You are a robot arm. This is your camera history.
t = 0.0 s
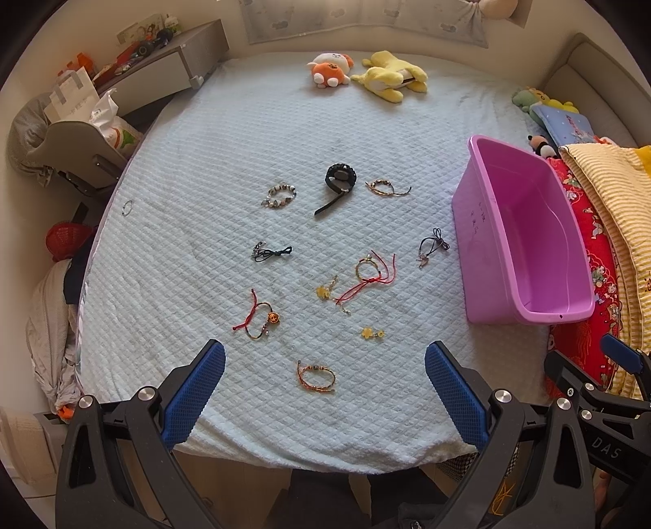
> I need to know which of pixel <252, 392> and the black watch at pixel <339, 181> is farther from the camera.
black watch at pixel <339, 181>
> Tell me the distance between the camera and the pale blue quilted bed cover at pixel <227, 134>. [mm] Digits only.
616
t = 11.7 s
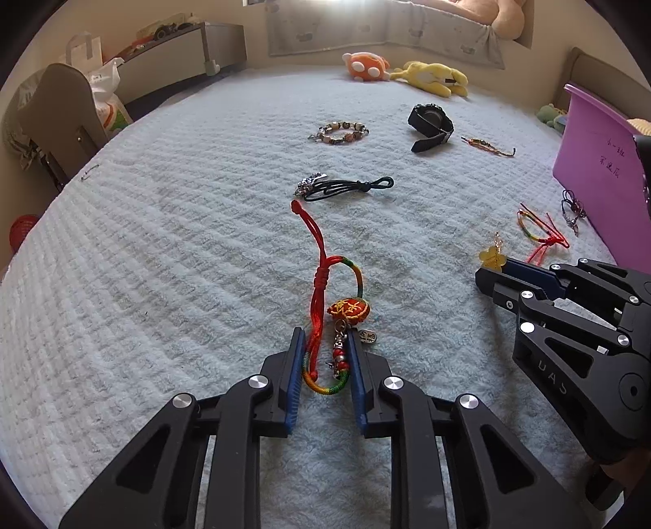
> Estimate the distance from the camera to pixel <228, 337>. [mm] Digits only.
124
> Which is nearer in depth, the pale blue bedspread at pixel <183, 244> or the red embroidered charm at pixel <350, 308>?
red embroidered charm
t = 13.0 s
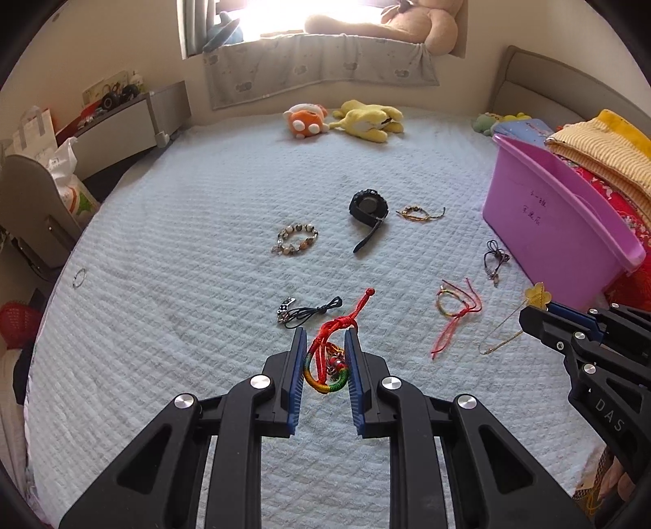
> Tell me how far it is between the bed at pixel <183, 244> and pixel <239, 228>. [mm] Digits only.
107
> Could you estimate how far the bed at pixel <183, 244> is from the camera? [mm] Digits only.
391
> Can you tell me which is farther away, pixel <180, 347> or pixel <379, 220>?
pixel <379, 220>
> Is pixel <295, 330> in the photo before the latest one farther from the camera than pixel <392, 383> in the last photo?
yes
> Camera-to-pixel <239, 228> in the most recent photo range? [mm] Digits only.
419
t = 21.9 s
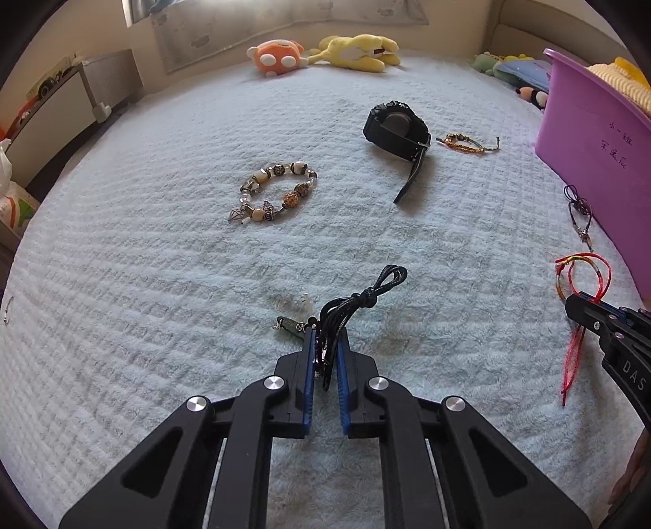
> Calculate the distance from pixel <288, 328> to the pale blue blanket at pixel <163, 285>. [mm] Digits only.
98
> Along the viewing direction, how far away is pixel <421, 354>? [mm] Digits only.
118
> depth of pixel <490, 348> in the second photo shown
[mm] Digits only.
117
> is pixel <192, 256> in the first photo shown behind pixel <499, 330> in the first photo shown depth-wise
yes
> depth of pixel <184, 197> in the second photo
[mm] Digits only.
206
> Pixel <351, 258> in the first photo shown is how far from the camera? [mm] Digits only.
476
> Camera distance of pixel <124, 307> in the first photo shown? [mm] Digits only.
456
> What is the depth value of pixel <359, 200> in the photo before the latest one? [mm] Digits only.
420
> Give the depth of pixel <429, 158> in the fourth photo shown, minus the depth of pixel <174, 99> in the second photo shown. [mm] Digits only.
-339
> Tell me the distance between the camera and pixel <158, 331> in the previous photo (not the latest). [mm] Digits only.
284
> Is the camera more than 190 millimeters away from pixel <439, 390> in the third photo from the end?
no
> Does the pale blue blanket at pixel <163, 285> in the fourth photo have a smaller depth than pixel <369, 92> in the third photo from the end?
yes
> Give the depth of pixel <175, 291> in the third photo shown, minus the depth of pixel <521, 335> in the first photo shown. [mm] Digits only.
-82
